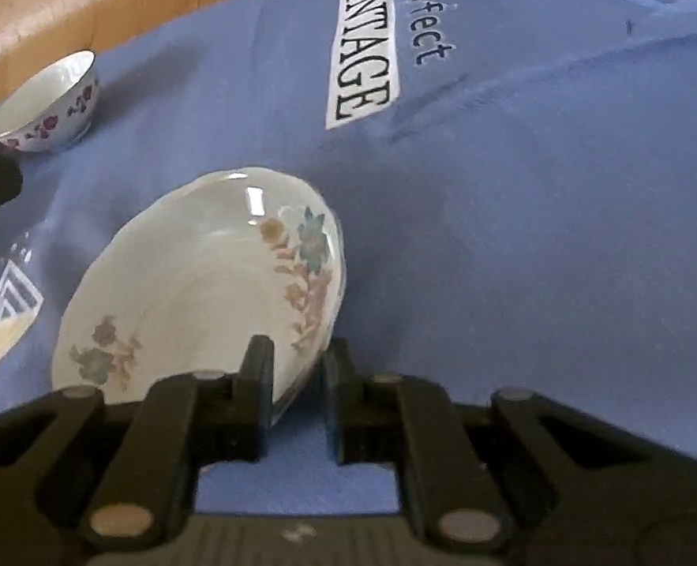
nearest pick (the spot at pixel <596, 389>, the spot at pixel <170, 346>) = The spot at pixel <596, 389>
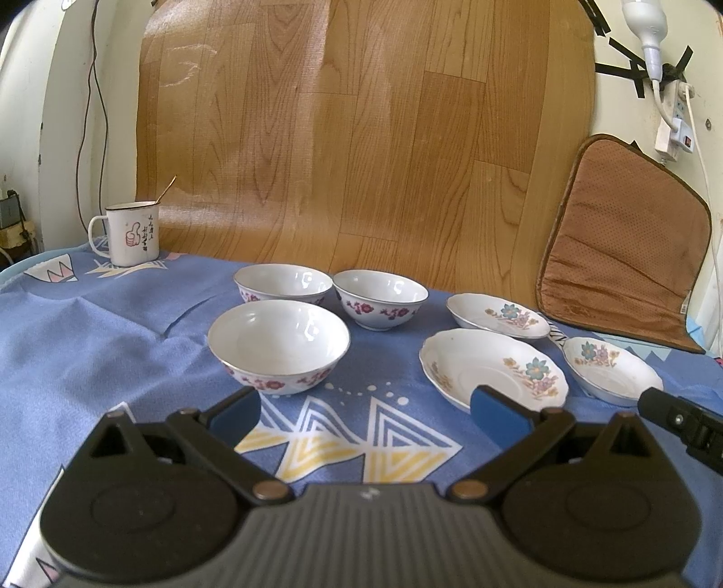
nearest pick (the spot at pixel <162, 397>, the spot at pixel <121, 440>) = The spot at pixel <121, 440>
